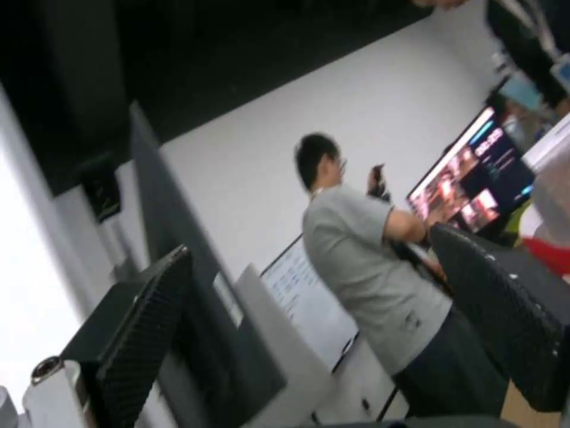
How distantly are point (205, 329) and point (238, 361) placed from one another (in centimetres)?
9.3

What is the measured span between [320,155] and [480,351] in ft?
2.624

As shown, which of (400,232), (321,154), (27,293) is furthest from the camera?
(321,154)

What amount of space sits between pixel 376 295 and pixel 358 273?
8.6 cm

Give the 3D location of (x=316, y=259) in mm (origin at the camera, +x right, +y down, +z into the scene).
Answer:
(124, 125, 1169)

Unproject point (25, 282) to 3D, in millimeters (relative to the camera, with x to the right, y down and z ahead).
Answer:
(-458, 85, 502)

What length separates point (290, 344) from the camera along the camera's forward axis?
1.468m

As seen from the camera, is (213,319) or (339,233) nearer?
(213,319)

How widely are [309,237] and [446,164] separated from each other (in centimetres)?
79.0

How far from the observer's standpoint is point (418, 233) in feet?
3.428

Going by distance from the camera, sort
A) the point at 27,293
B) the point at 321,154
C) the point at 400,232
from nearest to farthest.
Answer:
the point at 27,293 → the point at 400,232 → the point at 321,154

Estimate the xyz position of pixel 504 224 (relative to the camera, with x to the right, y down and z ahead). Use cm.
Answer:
(95.1, 2.1, 124.6)

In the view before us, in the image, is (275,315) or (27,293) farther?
(275,315)

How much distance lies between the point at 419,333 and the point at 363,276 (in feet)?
0.779

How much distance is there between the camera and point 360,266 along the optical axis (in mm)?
1088

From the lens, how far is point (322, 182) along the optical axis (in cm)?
126.3

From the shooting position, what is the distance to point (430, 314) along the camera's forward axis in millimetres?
1014

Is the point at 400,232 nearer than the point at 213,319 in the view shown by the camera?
No

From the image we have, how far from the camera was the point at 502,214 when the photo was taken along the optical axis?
124.8 centimetres

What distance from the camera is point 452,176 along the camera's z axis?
4.611 ft

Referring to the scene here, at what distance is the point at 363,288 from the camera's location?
3.566 ft

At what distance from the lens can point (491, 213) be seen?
1.282 m

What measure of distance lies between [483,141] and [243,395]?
1322mm
